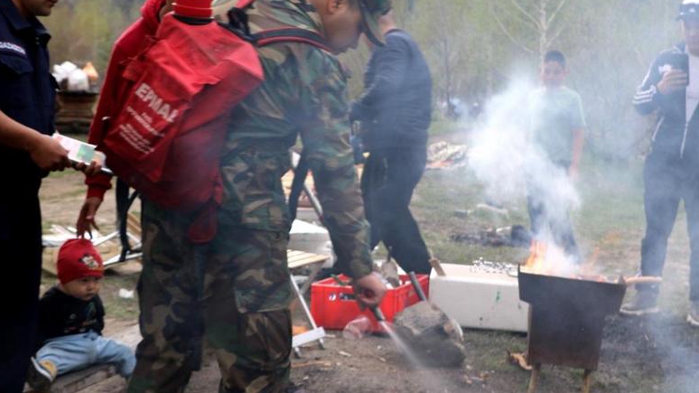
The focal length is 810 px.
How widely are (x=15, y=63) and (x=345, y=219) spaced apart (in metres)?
1.33

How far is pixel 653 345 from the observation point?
5.86 metres

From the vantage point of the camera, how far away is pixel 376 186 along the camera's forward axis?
6.57 meters

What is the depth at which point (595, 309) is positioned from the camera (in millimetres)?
4297

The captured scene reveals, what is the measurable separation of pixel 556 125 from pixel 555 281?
3638mm

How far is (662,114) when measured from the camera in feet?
20.3

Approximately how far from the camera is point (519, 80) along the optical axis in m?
26.4

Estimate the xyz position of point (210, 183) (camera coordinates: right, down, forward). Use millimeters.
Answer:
(-474, -45, 2826)

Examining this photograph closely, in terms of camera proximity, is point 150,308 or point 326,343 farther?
point 326,343

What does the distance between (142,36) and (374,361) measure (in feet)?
8.83

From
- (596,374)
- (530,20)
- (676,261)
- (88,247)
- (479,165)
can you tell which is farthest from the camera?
(530,20)

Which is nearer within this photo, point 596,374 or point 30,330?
point 30,330

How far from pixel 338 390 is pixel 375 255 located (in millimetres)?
3339

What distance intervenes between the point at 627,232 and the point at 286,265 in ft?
28.6

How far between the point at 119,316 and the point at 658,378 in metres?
3.85

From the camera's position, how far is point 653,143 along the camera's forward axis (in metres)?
6.27

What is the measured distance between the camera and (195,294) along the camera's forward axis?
120 inches

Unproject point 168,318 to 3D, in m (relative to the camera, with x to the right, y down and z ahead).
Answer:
(-0.66, 0.45, 3.05)

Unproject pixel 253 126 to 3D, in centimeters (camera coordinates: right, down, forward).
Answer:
(-34, -25, 291)

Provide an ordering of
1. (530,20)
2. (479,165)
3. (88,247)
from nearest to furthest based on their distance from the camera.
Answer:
1. (88,247)
2. (479,165)
3. (530,20)

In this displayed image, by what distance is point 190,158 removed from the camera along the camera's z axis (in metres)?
2.77

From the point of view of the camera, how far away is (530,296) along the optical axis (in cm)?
442

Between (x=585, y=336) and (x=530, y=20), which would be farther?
(x=530, y=20)
